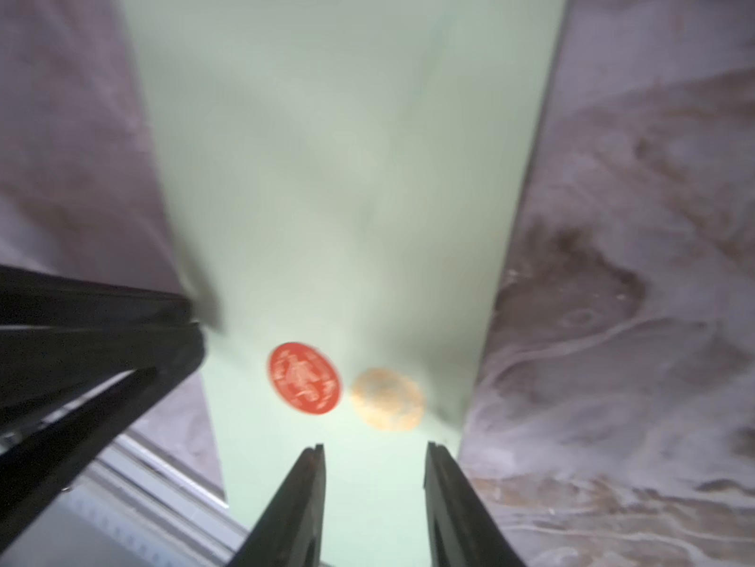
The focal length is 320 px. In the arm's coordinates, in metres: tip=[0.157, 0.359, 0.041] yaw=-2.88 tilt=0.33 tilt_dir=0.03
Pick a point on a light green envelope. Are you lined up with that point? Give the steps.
Light green envelope: at (342, 121)
Spot straight below the gripper: (397, 408)
Gap right in the image ≈ -0.017 m
Gap up in the image ≈ 0.087 m
Image right, in the arm's axes = (cos(yaw), sin(yaw)) = (cos(-2.88), sin(-2.88)) = (-0.966, -0.259)
Image up, in the arm's axes = (-sin(yaw), cos(yaw)) = (0.259, -0.966)
Move = gap right * image right + gap up * image up = -0.017 * (-0.966, -0.259) + 0.087 * (0.259, -0.966) = (0.039, -0.080) m
Target = tip + move = (0.157, 0.359) + (0.039, -0.080) = (0.196, 0.279) m
Length of the move = sqrt(0.039^2 + (-0.080)^2) = 0.089 m
Lined up (within 0.02 m)? 0.089 >= 0.02, so no
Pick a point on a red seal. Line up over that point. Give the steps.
Red seal: at (301, 371)
Spot straight below the gripper: (397, 408)
Gap right in the image ≈ -0.037 m
Gap up in the image ≈ 0.008 m
Image right, in the arm's axes = (cos(yaw), sin(yaw)) = (cos(-2.88), sin(-2.88)) = (-0.966, -0.259)
Image up, in the arm's axes = (-sin(yaw), cos(yaw)) = (0.259, -0.966)
Move = gap right * image right + gap up * image up = -0.037 * (-0.966, -0.259) + 0.008 * (0.259, -0.966) = (0.038, 0.002) m
Target = tip + move = (0.157, 0.359) + (0.038, 0.002) = (0.195, 0.361) m
Length of the move = sqrt(0.038^2 + 0.002^2) = 0.038 m
Lined up to begin with (within 0.02 m)? 0.038 >= 0.02, so no
